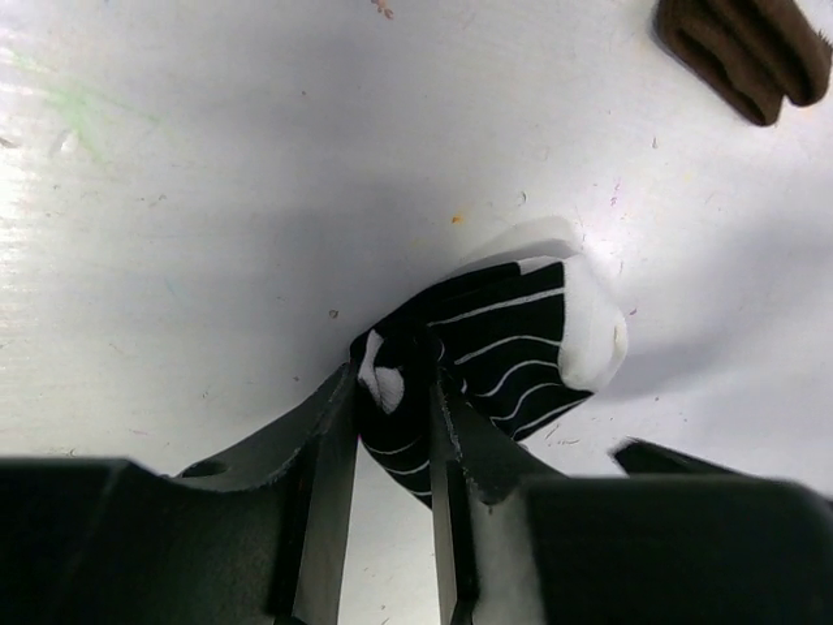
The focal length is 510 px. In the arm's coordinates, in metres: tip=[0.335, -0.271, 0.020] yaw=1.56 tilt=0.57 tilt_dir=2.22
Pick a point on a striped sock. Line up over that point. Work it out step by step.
Striped sock: pixel (521, 341)
Where the gripper would land: (394, 376)
Gap right in the picture ~ 0.039 m
Gap up in the picture ~ 0.005 m
Picture right, in the arm's axes = (cos(yaw), sin(yaw)) = (cos(1.56), sin(1.56)) = (0.011, 1.000)
Picture up, in the arm's axes = (-sin(yaw), cos(yaw)) = (-1.000, 0.011)
Move = gap right * picture right + gap up * picture up = 0.039 * (0.011, 1.000) + 0.005 * (-1.000, 0.011) = (-0.005, 0.039) m
Target = tip + move = (0.335, -0.271) + (-0.005, 0.039) = (0.330, -0.232) m
Length of the move = sqrt((-0.005)**2 + 0.039**2) = 0.039 m
Lined up before moving (within 0.02 m)? 0.039 >= 0.02, so no
